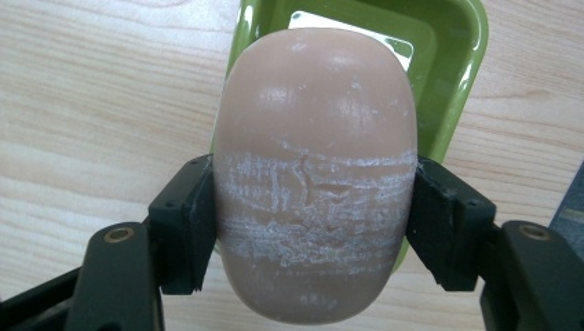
z offset pixel x=24, y=43 from pixel x=502, y=247 (cm) ... 7.3
depth reading for the tan soap bar near x=317, y=179 (cm) ... 7.1
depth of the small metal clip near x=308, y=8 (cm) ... No small metal clip in view.
